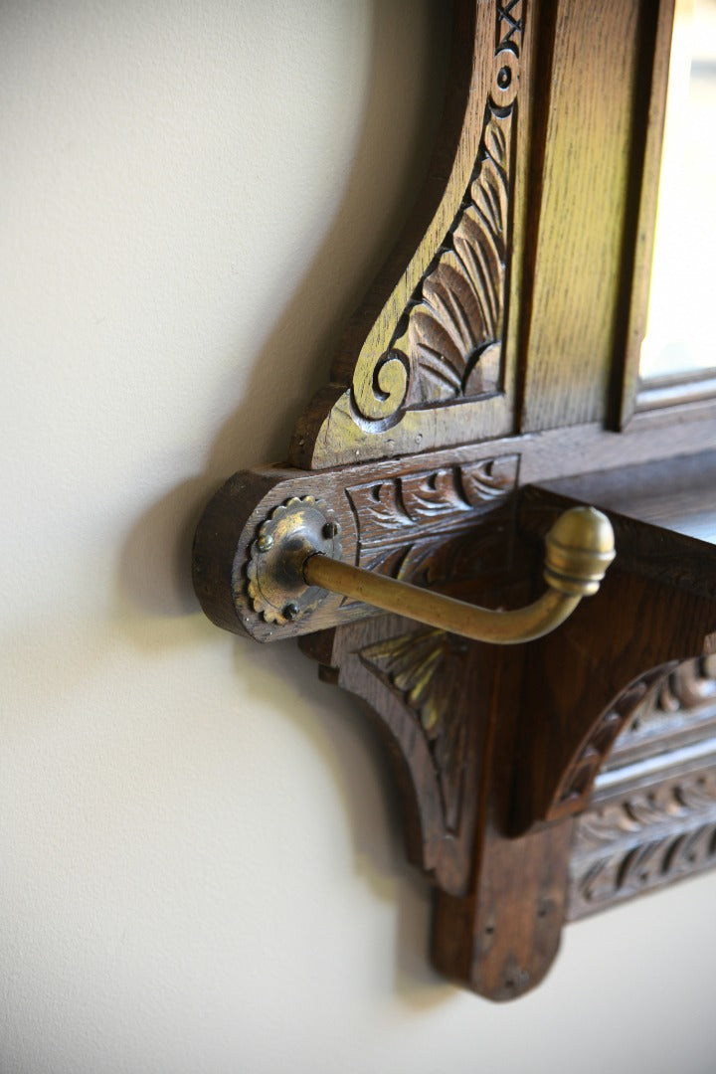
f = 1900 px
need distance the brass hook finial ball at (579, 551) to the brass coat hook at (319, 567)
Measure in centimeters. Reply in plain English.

Around 13.2 centimetres, point to point.

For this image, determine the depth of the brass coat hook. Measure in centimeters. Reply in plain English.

That's 71.1 centimetres.

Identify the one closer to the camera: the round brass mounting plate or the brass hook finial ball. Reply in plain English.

The nearer one is the brass hook finial ball.

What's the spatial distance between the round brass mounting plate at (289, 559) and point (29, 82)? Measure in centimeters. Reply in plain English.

About 19.8 centimetres apart.

